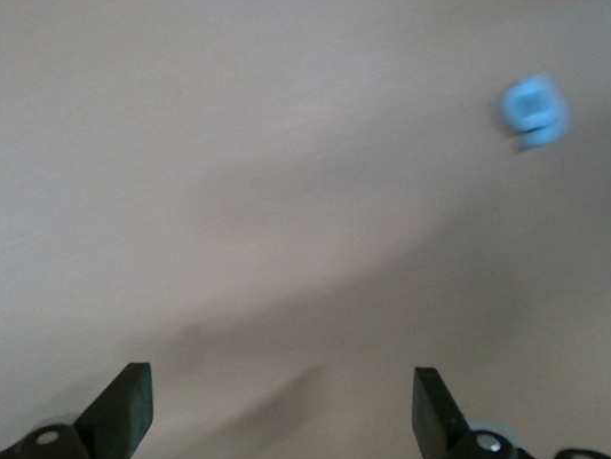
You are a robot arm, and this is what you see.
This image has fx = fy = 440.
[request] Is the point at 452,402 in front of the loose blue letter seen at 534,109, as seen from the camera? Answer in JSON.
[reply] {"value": true}
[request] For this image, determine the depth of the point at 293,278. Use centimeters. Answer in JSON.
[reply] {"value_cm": 20.1}
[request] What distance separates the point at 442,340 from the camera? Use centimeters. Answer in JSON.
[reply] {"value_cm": 22.1}
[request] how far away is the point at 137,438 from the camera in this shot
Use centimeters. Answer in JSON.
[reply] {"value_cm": 14.1}
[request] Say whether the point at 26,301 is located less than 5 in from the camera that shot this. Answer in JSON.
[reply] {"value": false}
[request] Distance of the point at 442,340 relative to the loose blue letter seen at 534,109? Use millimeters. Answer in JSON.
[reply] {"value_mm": 127}
